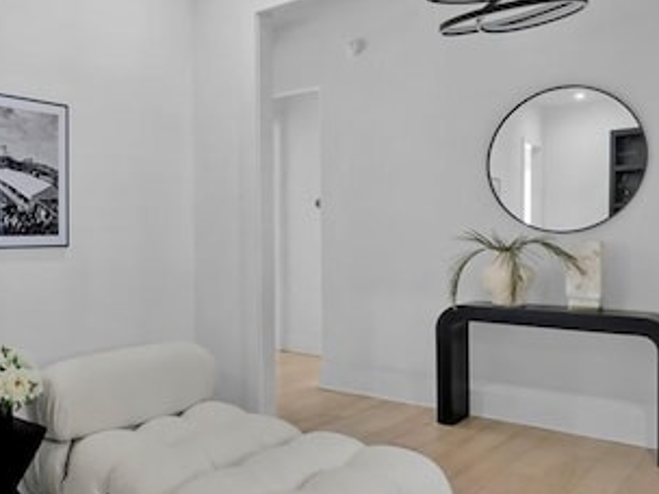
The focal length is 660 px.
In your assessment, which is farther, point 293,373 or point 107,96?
point 293,373

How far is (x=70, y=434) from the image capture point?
2.76m

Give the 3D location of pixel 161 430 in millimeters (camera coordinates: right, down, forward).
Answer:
(-785, 847, 2956)

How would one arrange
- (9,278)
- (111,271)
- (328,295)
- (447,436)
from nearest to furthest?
(9,278), (111,271), (447,436), (328,295)

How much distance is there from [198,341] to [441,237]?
1905mm

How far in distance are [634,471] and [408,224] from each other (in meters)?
2.05

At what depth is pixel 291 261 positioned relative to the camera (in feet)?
22.2

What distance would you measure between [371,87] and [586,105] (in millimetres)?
1486

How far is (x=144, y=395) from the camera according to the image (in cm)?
309

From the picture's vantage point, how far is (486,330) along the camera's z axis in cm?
465

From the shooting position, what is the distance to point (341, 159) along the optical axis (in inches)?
206

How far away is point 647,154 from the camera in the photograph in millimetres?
4126

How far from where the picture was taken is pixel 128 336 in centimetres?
356

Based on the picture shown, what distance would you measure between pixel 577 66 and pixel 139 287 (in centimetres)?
296

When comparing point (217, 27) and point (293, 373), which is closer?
point (217, 27)

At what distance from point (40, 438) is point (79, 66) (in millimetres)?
1878

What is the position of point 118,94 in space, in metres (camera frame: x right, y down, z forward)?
(-1.18, -0.85, 3.47)

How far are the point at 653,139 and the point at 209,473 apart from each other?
3.16 m

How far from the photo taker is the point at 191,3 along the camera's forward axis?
3.92 metres

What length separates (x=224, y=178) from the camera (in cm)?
380

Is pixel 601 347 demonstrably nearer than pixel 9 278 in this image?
No

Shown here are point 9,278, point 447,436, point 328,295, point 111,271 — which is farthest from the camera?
point 328,295

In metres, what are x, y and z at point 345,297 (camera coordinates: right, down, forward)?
(0.09, 0.40, 5.23)
